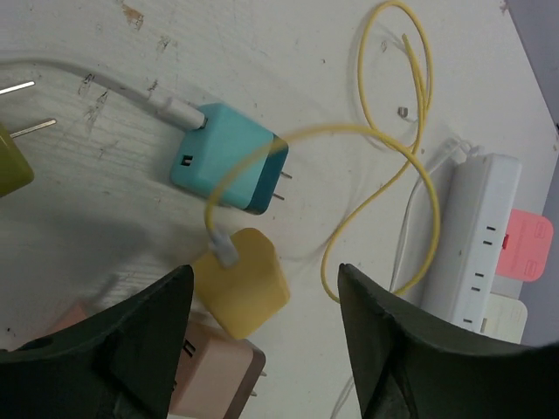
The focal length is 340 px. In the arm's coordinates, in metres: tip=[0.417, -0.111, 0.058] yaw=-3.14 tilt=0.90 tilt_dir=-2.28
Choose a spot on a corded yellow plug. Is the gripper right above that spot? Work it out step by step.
Corded yellow plug: at (241, 294)
Going straight down, the gripper lands at: (231, 252)
Error right in the image ≈ 0.001 m
Error up in the image ≈ -0.020 m
Image right, in the arm's axes = (cos(yaw), sin(yaw)) = (cos(-3.14), sin(-3.14)) = (-1.000, -0.002)
Image up, in the arm's axes = (-sin(yaw), cos(yaw)) = (0.002, -1.000)
Move = error right · image right + error up · image up = 0.001 · (-1.000, -0.002) + (-0.020) · (0.002, -1.000) = (-0.001, 0.020) m
New position = tip + move = (0.417, -0.111) + (-0.001, 0.020) = (0.416, -0.091) m
Length of the move = √((-0.001)² + 0.020²) = 0.02002 m
Lined up (within 0.02 m)? 0.02002 ≥ 0.02, so no
